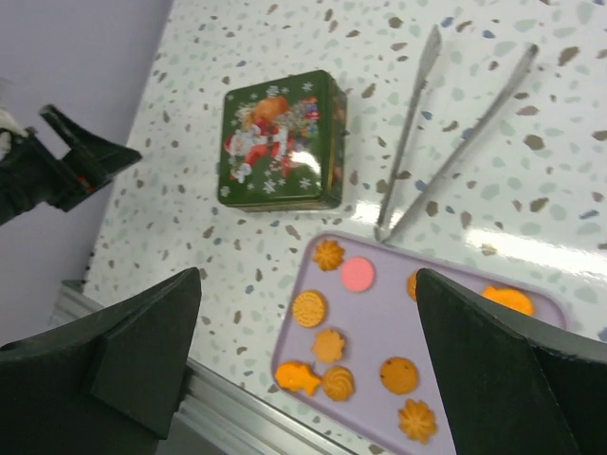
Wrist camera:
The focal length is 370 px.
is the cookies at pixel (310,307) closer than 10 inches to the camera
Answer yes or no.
no
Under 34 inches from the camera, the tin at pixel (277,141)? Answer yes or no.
yes
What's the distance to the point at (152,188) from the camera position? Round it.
Roughly 27 inches from the viewpoint.
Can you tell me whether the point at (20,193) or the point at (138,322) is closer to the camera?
Should be the point at (138,322).
